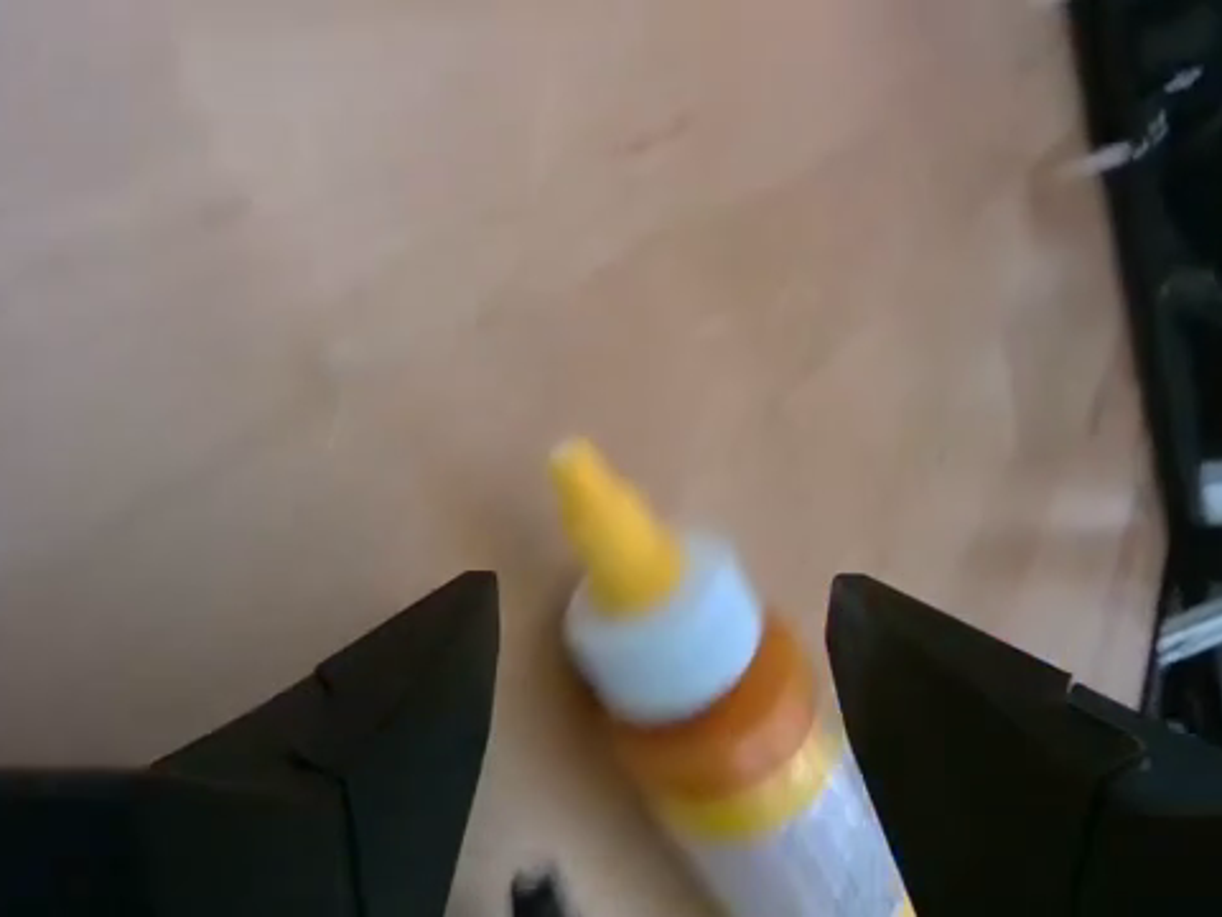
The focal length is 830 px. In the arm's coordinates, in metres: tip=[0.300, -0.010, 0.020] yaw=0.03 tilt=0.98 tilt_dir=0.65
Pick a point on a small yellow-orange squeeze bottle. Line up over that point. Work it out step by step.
Small yellow-orange squeeze bottle: at (711, 701)
Spot straight below the gripper: (590, 609)
Error right in the image ≈ 0.017 m
Error up in the image ≈ -0.014 m
Image right, in the arm's axes = (cos(yaw), sin(yaw)) = (cos(0.03), sin(0.03)) = (1.000, 0.030)
Image up, in the arm's axes = (-sin(yaw), cos(yaw)) = (-0.030, 1.000)
Move = error right × image right + error up × image up = 0.017 × (1.000, 0.030) + (-0.014) × (-0.030, 1.000) = (0.017, -0.013) m
Goal = tip + move = (0.300, -0.010) + (0.017, -0.013) = (0.317, -0.023) m
Length of the move = √(0.017² + (-0.013)²) = 0.021 m
Already lined up (within 0.02 m)? 0.021 ≥ 0.02, so no
